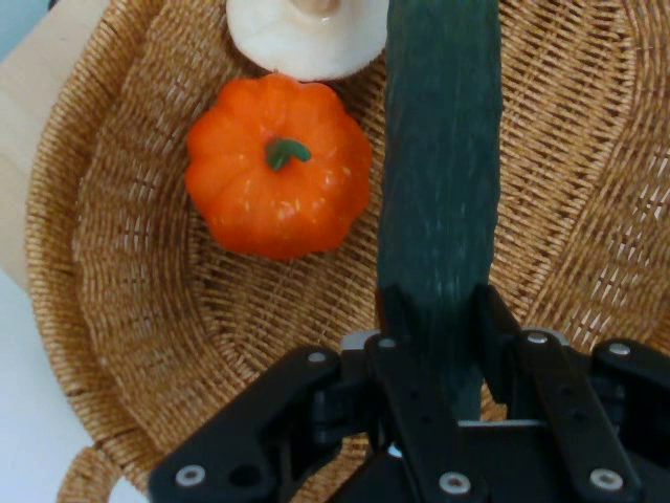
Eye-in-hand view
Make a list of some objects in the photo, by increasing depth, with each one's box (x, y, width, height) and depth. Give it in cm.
- orange pumpkin: [185, 73, 187, 187], 26.3 cm
- white mushroom: [227, 0, 162, 81], 28.8 cm
- brown wicker basket: [26, 0, 644, 502], 29.5 cm

